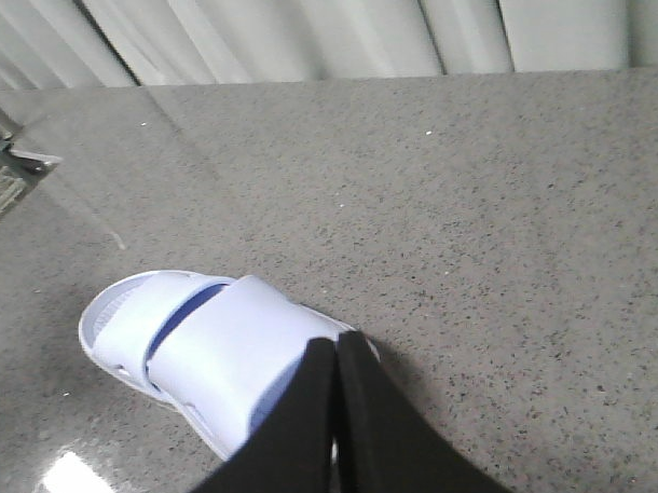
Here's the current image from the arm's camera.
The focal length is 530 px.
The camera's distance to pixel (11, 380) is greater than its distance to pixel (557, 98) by 8 centimeters.
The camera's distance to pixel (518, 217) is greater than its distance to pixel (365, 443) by 30 centimeters.
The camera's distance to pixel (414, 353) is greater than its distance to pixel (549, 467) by 7 centimeters.
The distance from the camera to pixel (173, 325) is 38 centimeters.
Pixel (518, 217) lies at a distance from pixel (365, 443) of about 34 centimeters.
